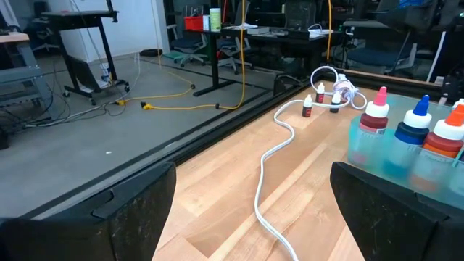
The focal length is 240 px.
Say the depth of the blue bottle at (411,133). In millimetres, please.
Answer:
297 mm.
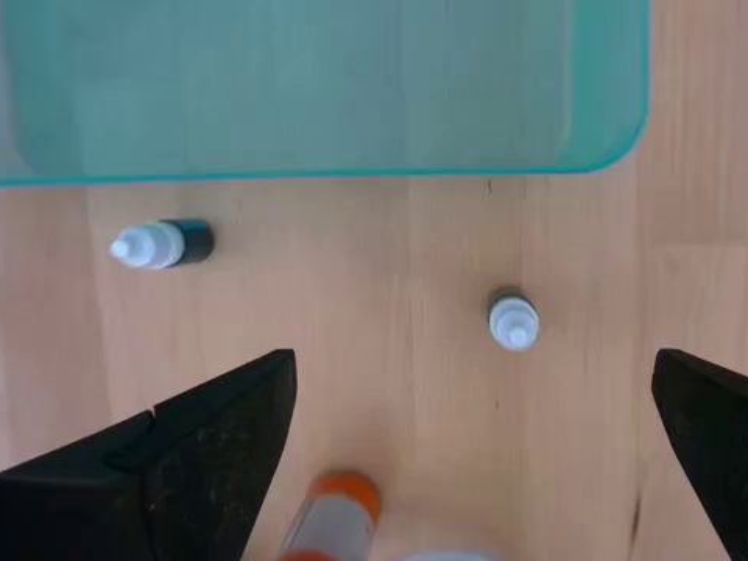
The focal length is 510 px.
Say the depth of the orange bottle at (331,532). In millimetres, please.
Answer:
188 mm.
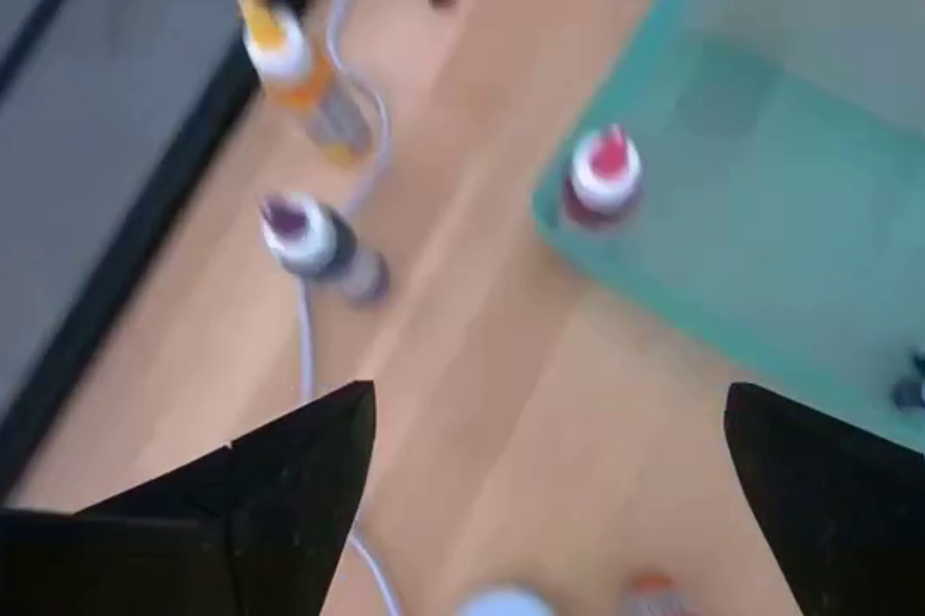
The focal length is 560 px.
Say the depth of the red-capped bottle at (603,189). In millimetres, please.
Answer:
227 mm.
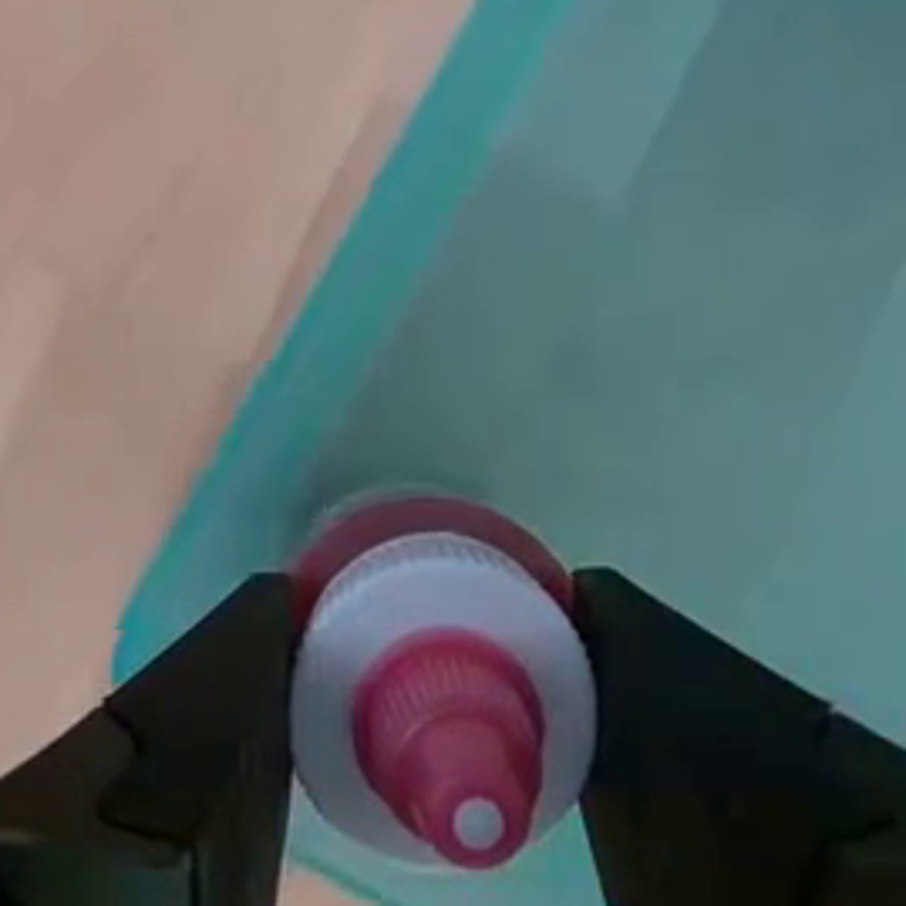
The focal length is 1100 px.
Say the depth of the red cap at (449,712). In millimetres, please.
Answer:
80 mm.
